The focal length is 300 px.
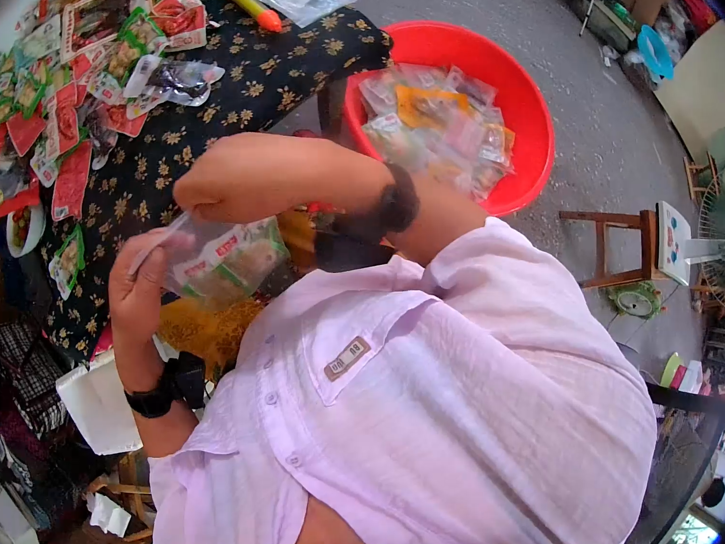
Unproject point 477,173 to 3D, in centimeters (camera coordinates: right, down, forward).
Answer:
(35.0, -29.5, 81.0)

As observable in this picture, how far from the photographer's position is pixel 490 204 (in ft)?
2.579

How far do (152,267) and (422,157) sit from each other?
2.391 ft

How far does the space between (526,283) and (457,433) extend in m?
0.106

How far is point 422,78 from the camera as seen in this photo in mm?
793

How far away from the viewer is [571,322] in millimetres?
132

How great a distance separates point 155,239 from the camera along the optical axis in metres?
0.183

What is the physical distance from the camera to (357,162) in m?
0.189

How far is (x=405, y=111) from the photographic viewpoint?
775mm

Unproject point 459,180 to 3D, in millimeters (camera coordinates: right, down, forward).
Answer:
(278, -261, 783)

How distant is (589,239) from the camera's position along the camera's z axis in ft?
3.104

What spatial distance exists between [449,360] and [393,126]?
0.768 meters

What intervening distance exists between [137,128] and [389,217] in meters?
0.425

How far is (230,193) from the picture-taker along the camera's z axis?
16.8 centimetres

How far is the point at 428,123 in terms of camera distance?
2.566 feet

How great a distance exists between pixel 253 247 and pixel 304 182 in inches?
5.96

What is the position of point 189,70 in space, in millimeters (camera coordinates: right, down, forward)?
(-263, -311, 314)
